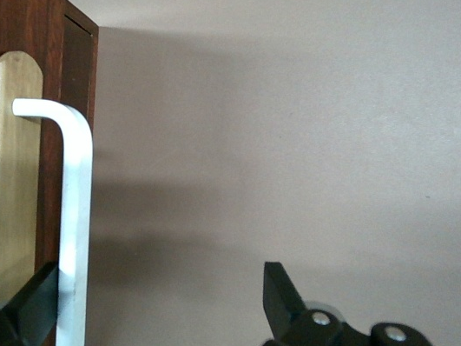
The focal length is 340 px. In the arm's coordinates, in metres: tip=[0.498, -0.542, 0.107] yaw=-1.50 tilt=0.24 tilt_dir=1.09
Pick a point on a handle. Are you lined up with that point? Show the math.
Handle: pixel (76, 202)
Going straight down, the gripper lands at: (202, 231)
Error right in the image: about -0.026 m
Error up in the image: about 0.042 m
Image right, in the arm's axes = (cos(yaw), sin(yaw)) = (cos(-1.50), sin(-1.50)) = (0.071, -0.997)
Image up, in the arm's axes = (-sin(yaw), cos(yaw)) = (0.997, 0.071)
Move = error right * image right + error up * image up = -0.026 * (0.071, -0.997) + 0.042 * (0.997, 0.071) = (0.040, 0.029) m
New position = tip + move = (0.498, -0.542) + (0.040, 0.029) = (0.538, -0.513) m
Distance to move = sqrt(0.040^2 + 0.029^2) = 0.049 m
Lined up (within 0.02 m)? 0.049 >= 0.02, so no
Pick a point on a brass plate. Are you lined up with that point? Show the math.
Brass plate: pixel (14, 202)
Going straight down, the gripper lands at: (202, 231)
Error right in the image: about -0.056 m
Error up in the image: about 0.041 m
Image right, in the arm's axes = (cos(yaw), sin(yaw)) = (cos(-1.50), sin(-1.50)) = (0.071, -0.997)
Image up, in the arm's axes = (-sin(yaw), cos(yaw)) = (0.997, 0.071)
Move = error right * image right + error up * image up = -0.056 * (0.071, -0.997) + 0.041 * (0.997, 0.071) = (0.037, 0.059) m
New position = tip + move = (0.498, -0.542) + (0.037, 0.059) = (0.535, -0.483) m
Distance to move = sqrt(0.037^2 + 0.059^2) = 0.070 m
Lined up (within 0.02 m)? 0.070 >= 0.02, so no
